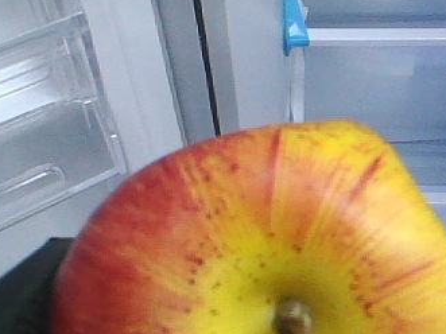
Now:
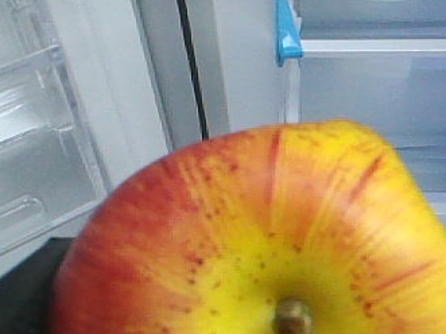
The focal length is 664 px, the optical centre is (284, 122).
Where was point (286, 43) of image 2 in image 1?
[292, 32]
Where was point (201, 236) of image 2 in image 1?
moved
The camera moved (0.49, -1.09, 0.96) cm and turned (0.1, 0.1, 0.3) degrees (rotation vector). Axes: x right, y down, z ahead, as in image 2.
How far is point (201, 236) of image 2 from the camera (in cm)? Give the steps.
Same point in image 1: it moved, so can't triangulate
Depth by eye ≈ 9.2 cm
